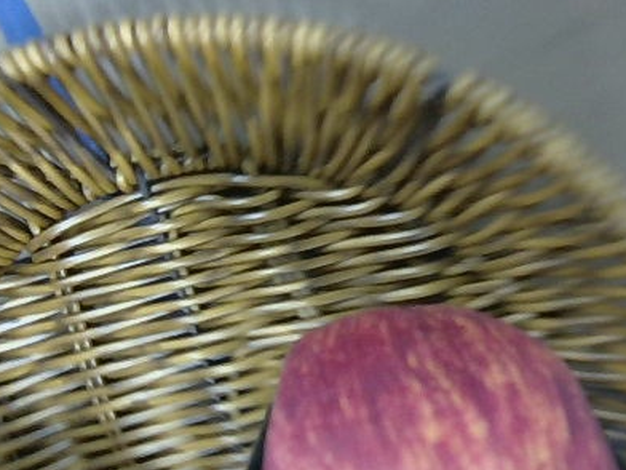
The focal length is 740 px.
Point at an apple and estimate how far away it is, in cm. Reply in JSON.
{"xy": [438, 453], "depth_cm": 10.0}
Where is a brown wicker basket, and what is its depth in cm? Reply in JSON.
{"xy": [98, 232], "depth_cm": 20.5}
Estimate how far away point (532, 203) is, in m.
0.19
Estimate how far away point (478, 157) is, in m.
0.19
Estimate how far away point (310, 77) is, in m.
0.18
